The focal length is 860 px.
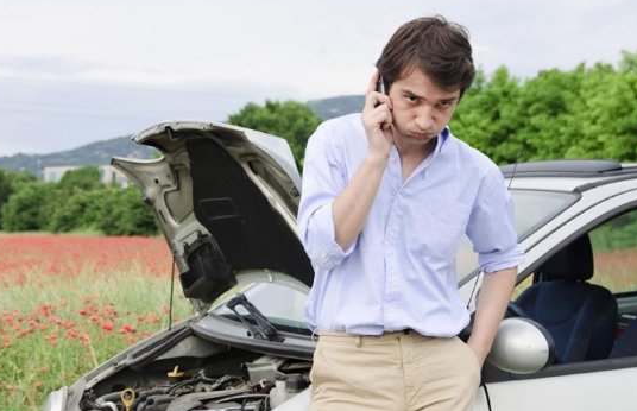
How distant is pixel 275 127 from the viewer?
5084 cm

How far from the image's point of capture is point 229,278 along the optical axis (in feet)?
12.3

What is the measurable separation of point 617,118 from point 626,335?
23682mm

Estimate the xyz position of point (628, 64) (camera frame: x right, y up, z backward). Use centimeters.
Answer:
(1009, 459, -2835)

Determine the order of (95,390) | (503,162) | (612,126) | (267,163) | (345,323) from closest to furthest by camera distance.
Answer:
(345,323)
(267,163)
(95,390)
(612,126)
(503,162)

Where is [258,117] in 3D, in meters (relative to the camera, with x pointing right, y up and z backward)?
(-3.54, 5.21, -50.84)

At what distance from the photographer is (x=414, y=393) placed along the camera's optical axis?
227 cm

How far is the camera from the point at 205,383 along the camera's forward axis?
3575mm

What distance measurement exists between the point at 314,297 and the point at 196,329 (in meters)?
1.43

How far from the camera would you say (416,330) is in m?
2.27

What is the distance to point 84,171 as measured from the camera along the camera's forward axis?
28211 mm

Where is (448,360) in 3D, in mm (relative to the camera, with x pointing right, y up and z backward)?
(351, -419, -2324)

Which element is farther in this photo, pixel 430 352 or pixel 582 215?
pixel 582 215

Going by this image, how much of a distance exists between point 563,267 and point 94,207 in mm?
22198

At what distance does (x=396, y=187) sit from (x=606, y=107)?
84.0 ft

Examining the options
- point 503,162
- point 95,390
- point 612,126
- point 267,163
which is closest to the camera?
point 267,163

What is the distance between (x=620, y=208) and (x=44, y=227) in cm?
2120

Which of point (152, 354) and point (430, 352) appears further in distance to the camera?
point (152, 354)

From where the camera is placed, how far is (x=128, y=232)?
24.6 m

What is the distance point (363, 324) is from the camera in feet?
7.33

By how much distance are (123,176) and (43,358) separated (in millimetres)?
3018

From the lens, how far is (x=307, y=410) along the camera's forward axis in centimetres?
249

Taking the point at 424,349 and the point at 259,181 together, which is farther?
the point at 259,181
